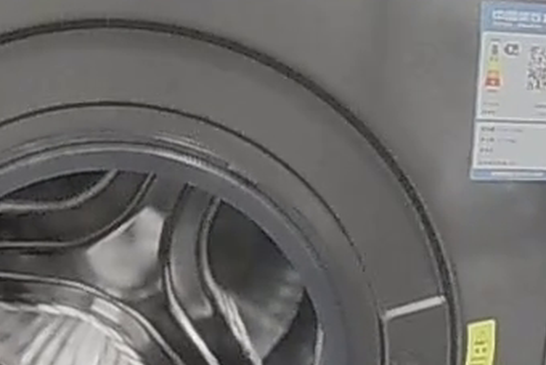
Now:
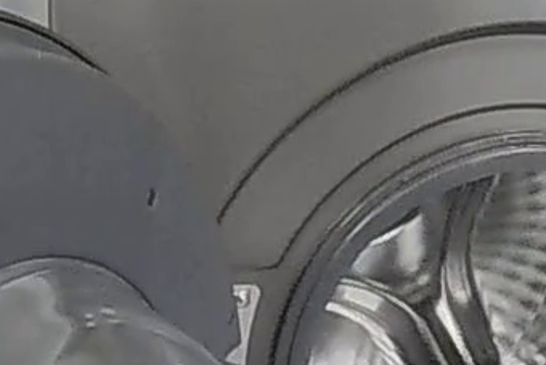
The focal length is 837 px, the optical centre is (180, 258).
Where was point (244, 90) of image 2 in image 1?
out of view
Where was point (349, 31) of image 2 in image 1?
out of view
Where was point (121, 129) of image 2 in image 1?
out of view
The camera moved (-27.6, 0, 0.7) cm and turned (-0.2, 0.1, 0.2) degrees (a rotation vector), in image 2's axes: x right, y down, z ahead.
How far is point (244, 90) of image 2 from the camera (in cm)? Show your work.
Same point in image 1: out of view, so can't triangulate
Depth: about 49.3 cm
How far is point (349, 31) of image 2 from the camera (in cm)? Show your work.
Same point in image 1: out of view, so can't triangulate
Depth: about 48.2 cm
